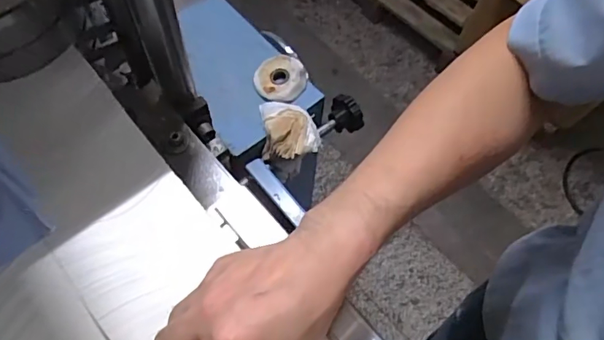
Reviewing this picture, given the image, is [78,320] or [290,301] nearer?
[290,301]

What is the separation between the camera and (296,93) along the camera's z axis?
2.279 feet

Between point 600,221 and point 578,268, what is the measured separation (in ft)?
0.143

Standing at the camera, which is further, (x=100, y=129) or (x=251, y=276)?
(x=100, y=129)

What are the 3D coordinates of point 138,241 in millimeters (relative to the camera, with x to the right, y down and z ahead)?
(-129, 57, 383)

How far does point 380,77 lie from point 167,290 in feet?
4.374

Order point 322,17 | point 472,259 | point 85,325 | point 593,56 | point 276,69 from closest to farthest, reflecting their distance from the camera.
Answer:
1. point 593,56
2. point 85,325
3. point 276,69
4. point 472,259
5. point 322,17

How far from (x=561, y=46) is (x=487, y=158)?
8.8 cm

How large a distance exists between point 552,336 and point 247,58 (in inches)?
21.18

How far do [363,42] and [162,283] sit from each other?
1.424m

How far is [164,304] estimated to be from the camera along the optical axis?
36.4 centimetres

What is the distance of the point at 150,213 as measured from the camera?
393 millimetres

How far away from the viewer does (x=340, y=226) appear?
0.311m

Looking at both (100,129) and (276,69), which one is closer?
(100,129)

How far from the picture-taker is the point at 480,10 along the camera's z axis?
4.658 feet

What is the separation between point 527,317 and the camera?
0.504 m

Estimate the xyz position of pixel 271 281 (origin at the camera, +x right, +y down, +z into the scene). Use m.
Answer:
(-0.019, 0.069, 0.300)

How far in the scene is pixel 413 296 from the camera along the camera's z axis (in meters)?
1.285

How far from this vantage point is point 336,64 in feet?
5.377

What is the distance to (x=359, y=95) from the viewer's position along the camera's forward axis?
158.2 centimetres

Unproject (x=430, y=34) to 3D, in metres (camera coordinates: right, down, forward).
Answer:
(0.416, -0.438, 1.588)

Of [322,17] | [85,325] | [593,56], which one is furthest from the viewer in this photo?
[322,17]
